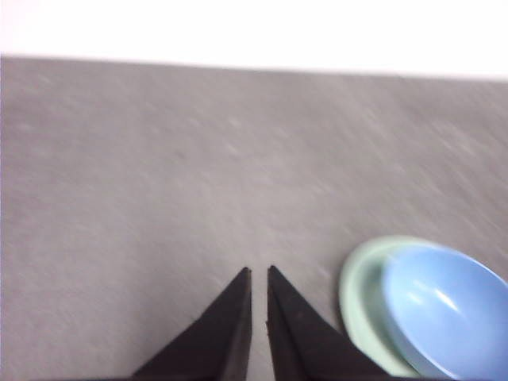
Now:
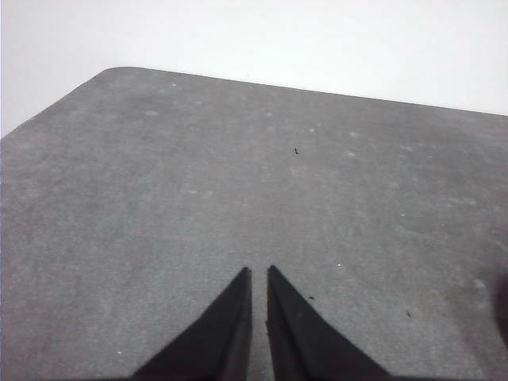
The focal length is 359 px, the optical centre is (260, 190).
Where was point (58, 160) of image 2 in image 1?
out of view
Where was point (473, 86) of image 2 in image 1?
[345, 53]
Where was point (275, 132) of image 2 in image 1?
[160, 135]
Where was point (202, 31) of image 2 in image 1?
[66, 15]
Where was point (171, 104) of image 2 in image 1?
[45, 111]
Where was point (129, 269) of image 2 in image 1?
[30, 329]
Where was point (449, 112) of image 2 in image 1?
[326, 80]
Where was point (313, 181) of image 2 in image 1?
[197, 191]
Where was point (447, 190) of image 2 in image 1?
[312, 179]
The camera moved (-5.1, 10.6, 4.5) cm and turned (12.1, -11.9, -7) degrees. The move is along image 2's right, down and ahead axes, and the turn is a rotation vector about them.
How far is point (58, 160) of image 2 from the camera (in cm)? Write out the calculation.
In image 1: out of view, so can't triangulate
Estimated depth ≈ 38.3 cm
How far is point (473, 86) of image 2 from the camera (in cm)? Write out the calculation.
In image 1: (345, 53)
Lens distortion: small
With the camera's turn undone = (345, 53) rotated by (-12.1, 11.9, 7) degrees = (434, 143)
Shift in y = 143 − 86 = 57 px
Pixels from centre = 143 − 190 = -47 px
Depth = (focal length × move down − pixels from centre × move ahead) ÷ shift = (359 × 10.6 − (-47) × 4.5) ÷ 57 = (3805.4 − (-211.5)) ÷ 57 = 4016.9 ÷ 57 = 70.5 cm
